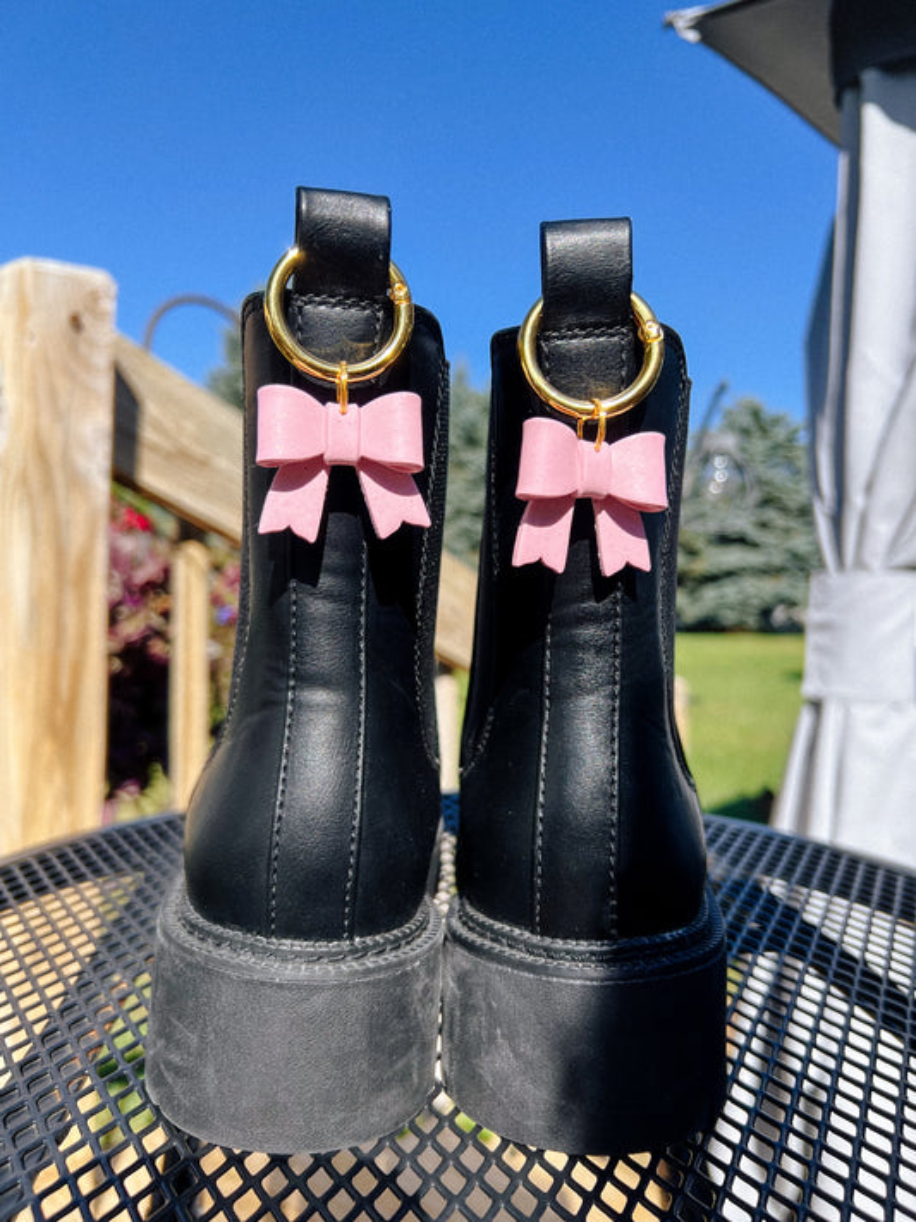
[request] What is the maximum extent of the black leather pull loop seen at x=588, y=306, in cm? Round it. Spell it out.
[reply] four centimetres
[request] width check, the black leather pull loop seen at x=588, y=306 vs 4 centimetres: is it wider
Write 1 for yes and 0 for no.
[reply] 0
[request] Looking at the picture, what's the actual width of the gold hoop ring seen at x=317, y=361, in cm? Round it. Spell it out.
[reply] three centimetres
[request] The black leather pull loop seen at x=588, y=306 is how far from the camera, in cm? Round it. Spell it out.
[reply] nineteen centimetres
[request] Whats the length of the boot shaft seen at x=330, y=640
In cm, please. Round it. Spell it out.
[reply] eighteen centimetres
